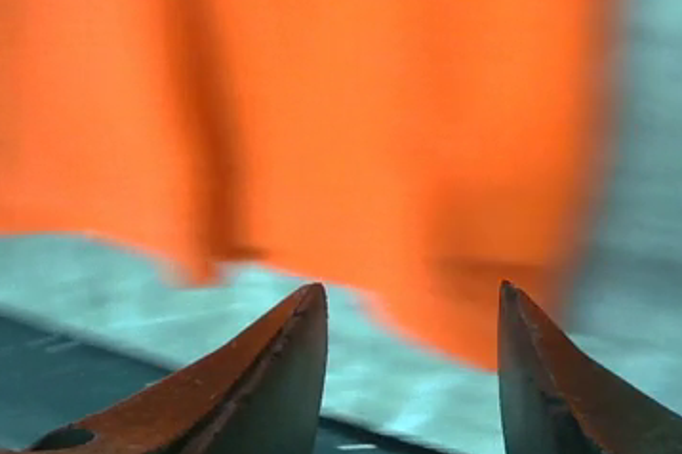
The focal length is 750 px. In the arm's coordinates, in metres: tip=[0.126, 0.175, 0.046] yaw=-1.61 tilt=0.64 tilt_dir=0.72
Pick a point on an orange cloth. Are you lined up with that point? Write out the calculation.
Orange cloth: pixel (265, 10)
Where the gripper would land if it went straight down: (484, 233)
Error right in the picture ≈ -0.058 m
Error up in the picture ≈ 0.048 m
Picture right, in the arm's axes = (cos(yaw), sin(yaw)) = (cos(-1.61), sin(-1.61)) = (-0.039, -0.999)
Picture up, in the arm's axes = (-sin(yaw), cos(yaw)) = (0.999, -0.039)
Move = error right × picture right + error up × picture up = -0.058 × (-0.039, -0.999) + 0.048 × (0.999, -0.039) = (0.050, 0.056) m
Goal = tip + move = (0.126, 0.175) + (0.050, 0.056) = (0.176, 0.231) m
Distance to move = √(0.050² + 0.056²) = 0.075 m
Lined up (within 0.02 m)? 0.075 ≥ 0.02, so no
